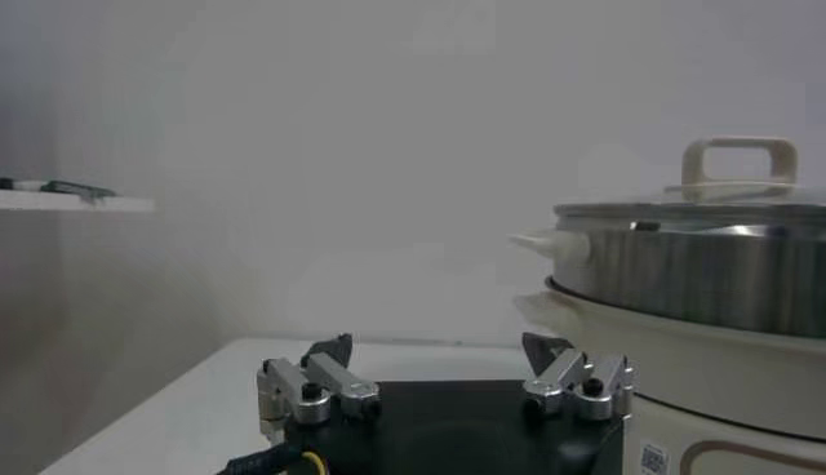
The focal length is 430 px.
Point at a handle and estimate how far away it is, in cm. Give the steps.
Location: (781, 150)
Edges: (683, 162), (796, 160)
Apparent size = sqrt((796 - 683)^2 + (162 - 160)^2) = 113 px
Actual size: about 9.1 cm
Depth = focal length * actual size / apparent size = 430 * 9.1 / 113 = 34.6 cm
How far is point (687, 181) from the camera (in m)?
0.360
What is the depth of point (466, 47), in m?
0.655
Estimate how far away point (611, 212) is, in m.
0.301
